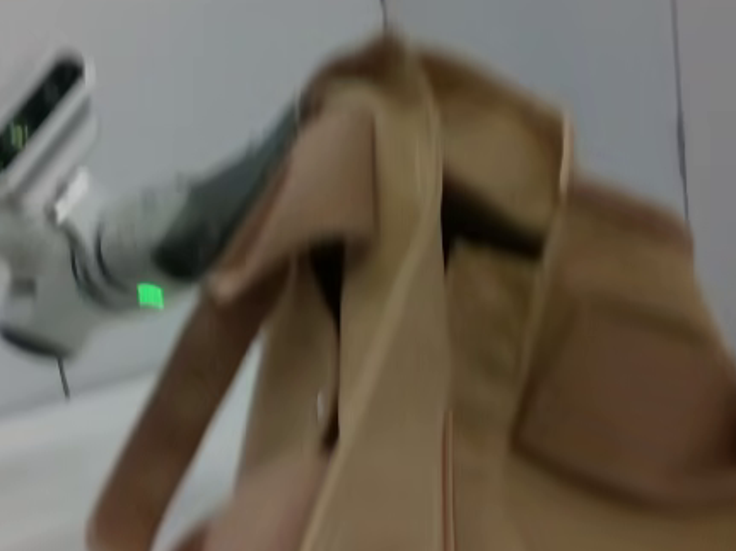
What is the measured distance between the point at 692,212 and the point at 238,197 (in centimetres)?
52.1

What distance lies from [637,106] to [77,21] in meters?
0.498

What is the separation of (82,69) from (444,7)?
1.965 feet

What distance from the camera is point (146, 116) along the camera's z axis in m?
0.981

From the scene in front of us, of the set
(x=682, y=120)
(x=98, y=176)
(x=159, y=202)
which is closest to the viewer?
(x=159, y=202)

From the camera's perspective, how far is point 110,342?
3.194 feet

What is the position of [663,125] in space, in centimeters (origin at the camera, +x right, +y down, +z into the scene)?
(23.3, -11.9, 81.9)

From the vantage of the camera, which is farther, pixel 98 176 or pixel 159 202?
pixel 98 176

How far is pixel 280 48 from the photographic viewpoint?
1.036 metres

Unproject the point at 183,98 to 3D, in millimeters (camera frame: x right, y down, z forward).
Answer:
(-177, -171, 996)

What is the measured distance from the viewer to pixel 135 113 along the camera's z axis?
976mm

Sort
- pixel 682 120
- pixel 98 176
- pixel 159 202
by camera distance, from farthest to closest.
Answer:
pixel 98 176
pixel 682 120
pixel 159 202

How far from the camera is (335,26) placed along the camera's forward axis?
1061 mm

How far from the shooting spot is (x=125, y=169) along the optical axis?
979 mm

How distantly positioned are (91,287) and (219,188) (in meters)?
0.121

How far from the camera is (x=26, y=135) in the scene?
0.454 m

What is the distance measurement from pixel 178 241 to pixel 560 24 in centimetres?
56.5

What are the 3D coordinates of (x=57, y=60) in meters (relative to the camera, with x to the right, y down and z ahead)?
(-0.140, -0.097, 0.468)

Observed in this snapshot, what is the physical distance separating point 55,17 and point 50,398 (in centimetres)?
34.1

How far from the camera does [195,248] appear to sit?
405mm

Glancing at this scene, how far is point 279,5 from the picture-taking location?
102.8 cm

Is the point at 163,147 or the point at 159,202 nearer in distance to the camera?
the point at 159,202

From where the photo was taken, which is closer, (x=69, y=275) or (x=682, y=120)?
(x=69, y=275)
